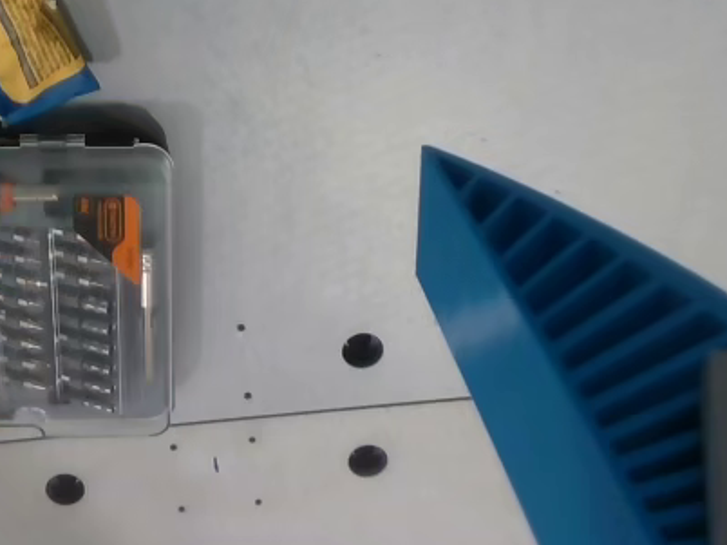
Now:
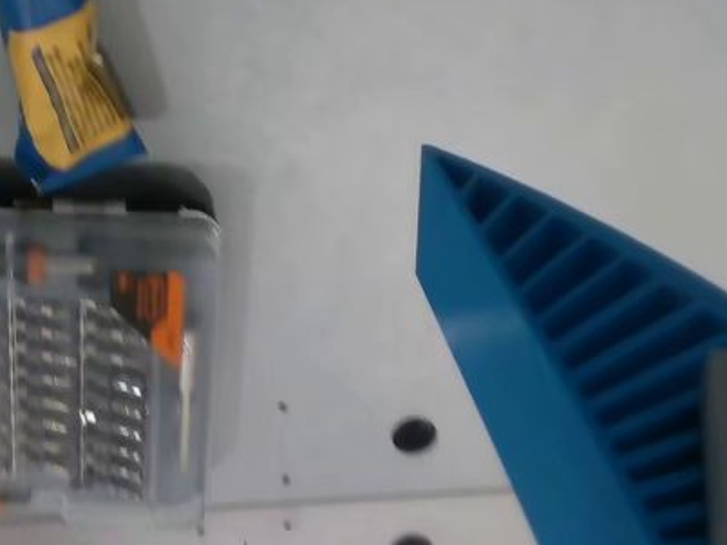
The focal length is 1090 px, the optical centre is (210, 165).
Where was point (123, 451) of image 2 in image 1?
[95, 367]
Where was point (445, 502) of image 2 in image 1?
[395, 412]
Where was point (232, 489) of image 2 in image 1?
[198, 405]
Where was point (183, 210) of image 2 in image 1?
[137, 143]
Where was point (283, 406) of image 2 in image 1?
[241, 326]
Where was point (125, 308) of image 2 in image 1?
[88, 232]
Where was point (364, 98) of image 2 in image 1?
[296, 35]
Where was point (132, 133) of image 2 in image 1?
[86, 71]
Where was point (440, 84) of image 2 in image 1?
[363, 19]
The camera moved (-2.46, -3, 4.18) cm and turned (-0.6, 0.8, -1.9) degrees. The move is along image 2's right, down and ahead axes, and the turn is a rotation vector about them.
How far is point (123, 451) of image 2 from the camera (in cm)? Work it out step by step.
In image 1: (95, 367)
Lens distortion: small
With the camera's turn undone = (95, 367) rotated by (0.6, -0.8, 1.9) degrees = (73, 351)
Disparity in y = 351 - 451 = -100 px
Pixels from centre = 351 - 165 = 186 px
Depth = (focal length * move down - pixels from centre * move ahead) / disparity = (1090 * (-3) - 186 * 4.18) / (-100) = (-3270 - 777.48) / (-100) = -4047.48 / (-100) = 40.5 cm
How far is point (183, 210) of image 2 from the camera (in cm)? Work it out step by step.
In image 1: (137, 143)
Lens distortion: small
With the camera's turn undone = (137, 143) rotated by (0.6, -0.8, 1.9) degrees = (123, 129)
Disparity in y = 129 - 210 = -81 px
Pixels from centre = 129 - 165 = -36 px
Depth = (focal length * move down - pixels from centre * move ahead) / disparity = (1090 * (-3) - (-36) * 4.18) / (-81) = (-3270 - (-150.48)) / (-81) = -3119.52 / (-81) = 38.5 cm
